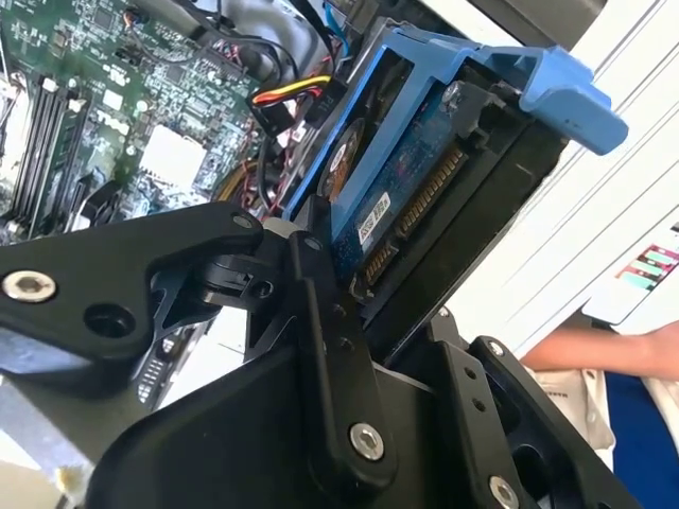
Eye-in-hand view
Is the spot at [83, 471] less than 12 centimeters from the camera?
Yes.

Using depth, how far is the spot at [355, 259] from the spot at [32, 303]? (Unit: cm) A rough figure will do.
7 centimeters.

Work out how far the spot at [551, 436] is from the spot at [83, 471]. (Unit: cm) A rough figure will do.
9 centimeters.

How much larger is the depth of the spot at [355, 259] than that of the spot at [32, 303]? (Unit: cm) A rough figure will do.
6 centimeters.

